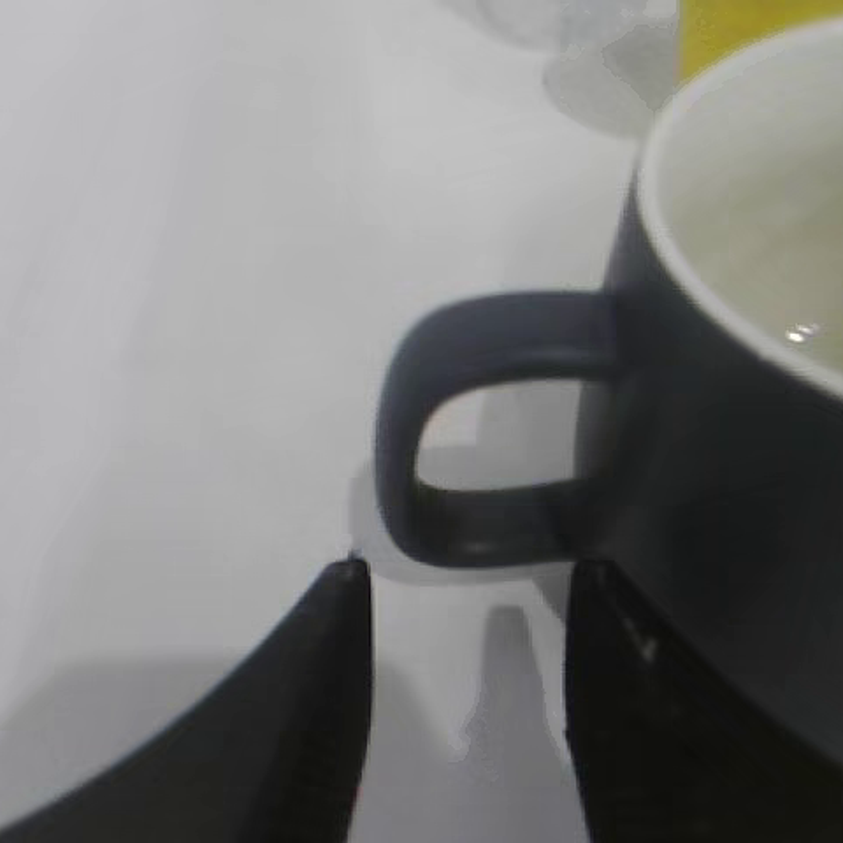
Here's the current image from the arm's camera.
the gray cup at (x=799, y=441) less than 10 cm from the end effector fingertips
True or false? true
